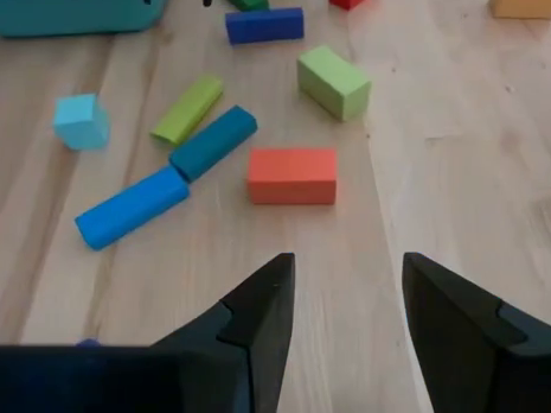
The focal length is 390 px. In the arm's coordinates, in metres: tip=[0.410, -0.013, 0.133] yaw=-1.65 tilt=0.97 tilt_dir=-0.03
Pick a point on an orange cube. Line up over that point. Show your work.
Orange cube: pixel (290, 173)
Spot straight below the gripper: (345, 370)
Offset right in the picture ≈ -0.032 m
Offset up in the picture ≈ 0.118 m
Picture right, in the arm's axes = (cos(yaw), sin(yaw)) = (cos(-1.65), sin(-1.65)) = (-0.079, -0.997)
Picture up, in the arm's axes = (-sin(yaw), cos(yaw)) = (0.997, -0.079)
Move = offset right × picture right + offset up × picture up = -0.032 × (-0.079, -0.997) + 0.118 × (0.997, -0.079) = (0.120, 0.023) m
New position = tip + move = (0.410, -0.013) + (0.120, 0.023) = (0.530, 0.010) m
Length of the move = √(0.120² + 0.023²) = 0.122 m
Lined up to begin with (within 0.02 m)? 0.122 ≥ 0.02, so no
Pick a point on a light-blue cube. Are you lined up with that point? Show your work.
Light-blue cube: pixel (79, 121)
Spot straight below the gripper: (345, 370)
Offset right in the picture ≈ -0.195 m
Offset up in the picture ≈ 0.169 m
Picture right, in the arm's axes = (cos(yaw), sin(yaw)) = (cos(-1.65), sin(-1.65)) = (-0.079, -0.997)
Picture up, in the arm's axes = (-sin(yaw), cos(yaw)) = (0.997, -0.079)
Move = offset right × picture right + offset up × picture up = -0.195 × (-0.079, -0.997) + 0.169 × (0.997, -0.079) = (0.184, 0.181) m
New position = tip + move = (0.410, -0.013) + (0.184, 0.181) = (0.594, 0.168) m
Length of the move = √(0.184² + 0.181²) = 0.258 m
Lined up (within 0.02 m)? 0.258 ≥ 0.02, so no
